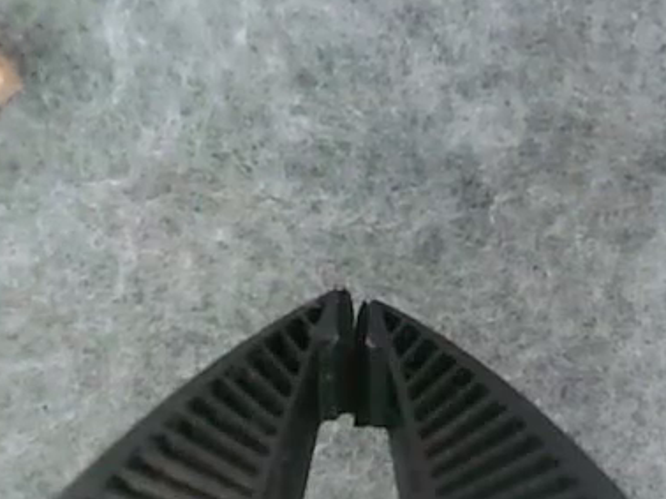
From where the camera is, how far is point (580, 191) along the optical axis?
14.7 cm

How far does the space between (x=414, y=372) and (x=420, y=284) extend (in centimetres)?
3.2

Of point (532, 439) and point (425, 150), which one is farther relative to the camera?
point (425, 150)

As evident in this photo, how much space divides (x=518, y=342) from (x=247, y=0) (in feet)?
0.262

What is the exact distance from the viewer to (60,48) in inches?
5.49

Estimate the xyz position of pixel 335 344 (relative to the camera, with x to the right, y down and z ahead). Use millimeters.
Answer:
(0, 14, 120)

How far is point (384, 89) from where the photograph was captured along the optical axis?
14.3cm

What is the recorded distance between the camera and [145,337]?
145 mm

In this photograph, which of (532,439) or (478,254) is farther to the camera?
(478,254)

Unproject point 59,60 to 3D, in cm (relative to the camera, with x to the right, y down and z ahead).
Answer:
(-4.7, -3.3, 14.0)

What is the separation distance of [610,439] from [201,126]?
9.6 centimetres

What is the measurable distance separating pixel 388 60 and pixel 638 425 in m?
0.084

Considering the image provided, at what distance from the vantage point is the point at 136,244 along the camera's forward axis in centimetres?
14.4

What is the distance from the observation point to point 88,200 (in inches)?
5.61

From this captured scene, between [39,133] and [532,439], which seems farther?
[39,133]

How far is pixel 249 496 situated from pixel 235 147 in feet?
0.220

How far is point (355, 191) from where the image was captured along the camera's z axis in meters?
0.145

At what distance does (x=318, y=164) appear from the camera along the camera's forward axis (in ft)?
0.471

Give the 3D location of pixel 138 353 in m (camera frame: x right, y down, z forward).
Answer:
(-0.034, 0.018, 0.146)

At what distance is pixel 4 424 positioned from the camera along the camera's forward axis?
0.146 m
